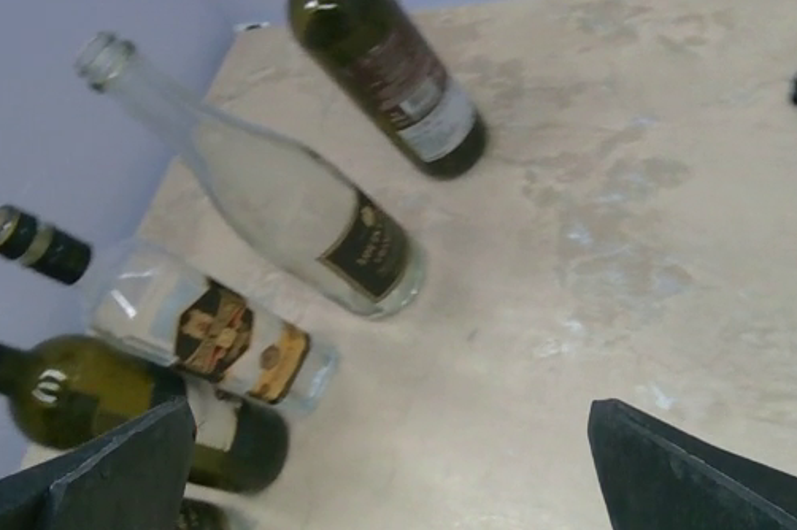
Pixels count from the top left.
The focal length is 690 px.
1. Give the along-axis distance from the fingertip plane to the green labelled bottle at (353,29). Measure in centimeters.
Approximately 35.2 cm.
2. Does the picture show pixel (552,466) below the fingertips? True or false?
True.
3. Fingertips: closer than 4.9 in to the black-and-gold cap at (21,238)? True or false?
False
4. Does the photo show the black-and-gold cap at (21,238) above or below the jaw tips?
The black-and-gold cap at (21,238) appears above the jaw tips in the photo.
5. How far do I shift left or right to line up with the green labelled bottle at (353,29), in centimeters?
2.5 cm to the left or so.
